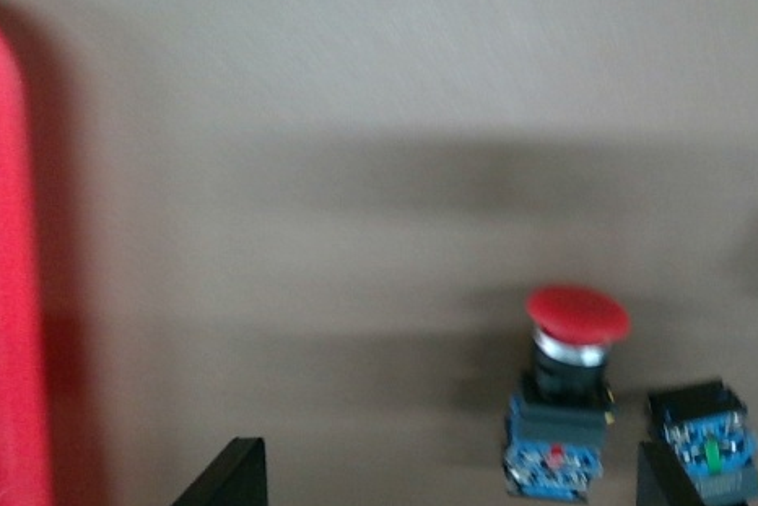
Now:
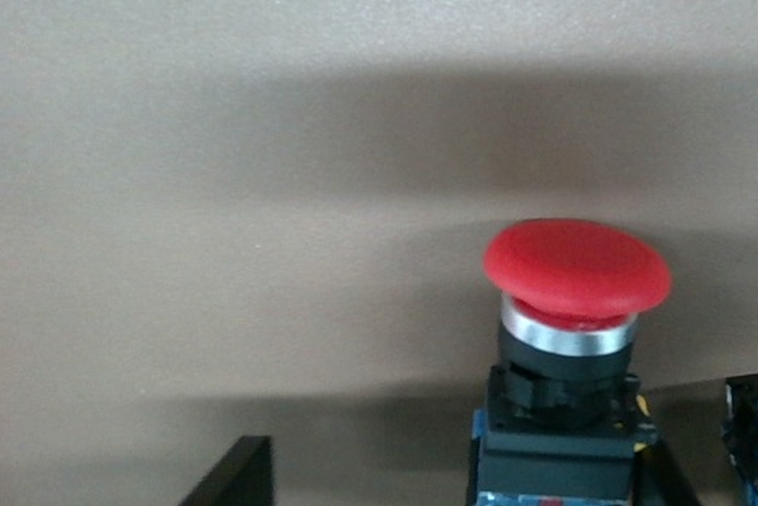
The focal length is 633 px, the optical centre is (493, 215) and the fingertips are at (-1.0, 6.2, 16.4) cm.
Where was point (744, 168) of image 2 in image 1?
[674, 261]
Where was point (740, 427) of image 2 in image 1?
[656, 419]
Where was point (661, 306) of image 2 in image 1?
[623, 344]
